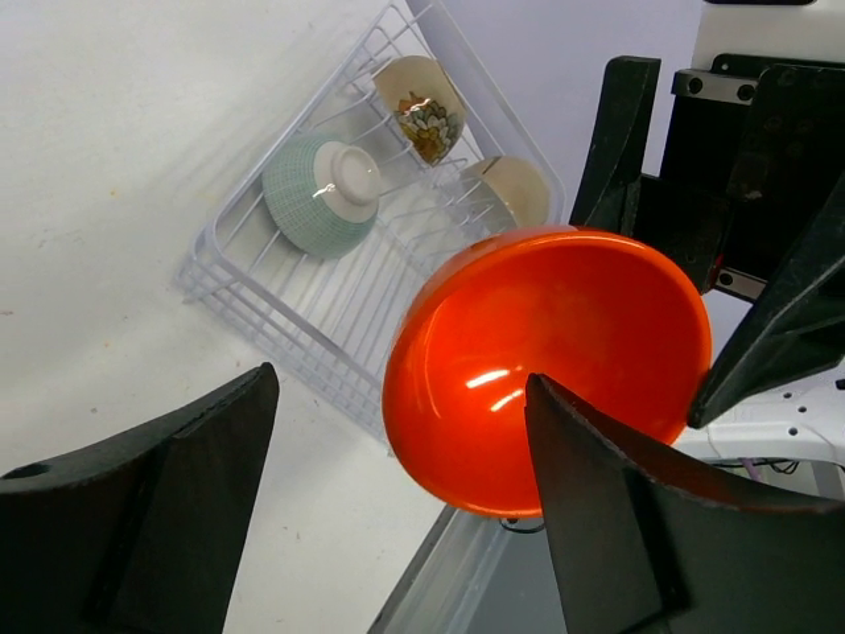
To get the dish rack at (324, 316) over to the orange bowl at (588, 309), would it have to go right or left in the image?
Right.
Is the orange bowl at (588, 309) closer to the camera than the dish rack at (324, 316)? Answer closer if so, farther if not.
Closer.
